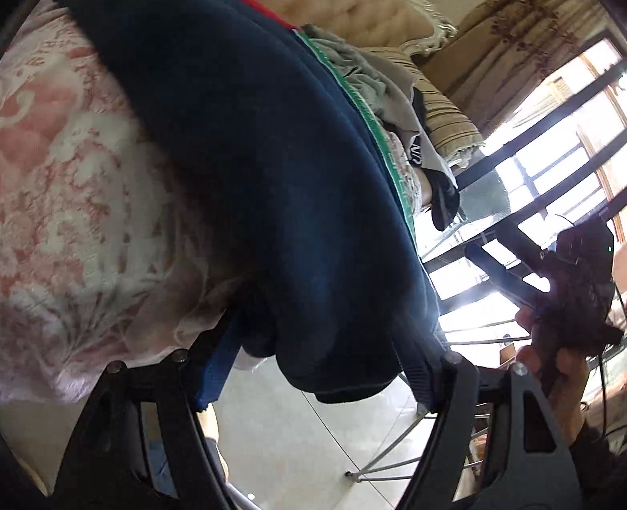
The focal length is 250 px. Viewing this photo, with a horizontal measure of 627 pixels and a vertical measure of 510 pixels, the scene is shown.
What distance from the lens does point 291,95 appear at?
0.083 metres

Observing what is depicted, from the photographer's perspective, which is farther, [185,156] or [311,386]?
[311,386]

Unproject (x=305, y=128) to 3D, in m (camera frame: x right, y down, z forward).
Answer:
(-0.003, -0.049, 0.088)

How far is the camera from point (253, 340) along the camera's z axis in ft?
0.352

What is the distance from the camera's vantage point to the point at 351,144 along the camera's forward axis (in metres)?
0.097

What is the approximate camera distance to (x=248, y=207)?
0.086 m

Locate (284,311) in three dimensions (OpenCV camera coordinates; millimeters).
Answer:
(-12, 23, 97)

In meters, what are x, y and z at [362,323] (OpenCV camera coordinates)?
(0.023, 0.032, 0.111)

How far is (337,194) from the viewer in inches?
3.88

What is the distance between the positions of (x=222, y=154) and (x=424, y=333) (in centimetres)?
10.2

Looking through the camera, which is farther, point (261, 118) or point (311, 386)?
point (311, 386)

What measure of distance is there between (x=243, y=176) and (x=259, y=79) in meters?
0.041

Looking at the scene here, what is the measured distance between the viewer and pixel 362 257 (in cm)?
10.7

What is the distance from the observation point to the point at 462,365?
6.4 centimetres

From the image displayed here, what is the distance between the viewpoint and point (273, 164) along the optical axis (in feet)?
0.276

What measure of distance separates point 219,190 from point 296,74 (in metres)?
0.059

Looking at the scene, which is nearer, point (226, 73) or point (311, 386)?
point (226, 73)

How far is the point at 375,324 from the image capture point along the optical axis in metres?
0.111

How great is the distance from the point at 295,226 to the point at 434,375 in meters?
0.071

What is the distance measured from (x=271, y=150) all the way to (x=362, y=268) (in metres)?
0.062

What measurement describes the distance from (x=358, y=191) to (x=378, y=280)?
1.61 inches
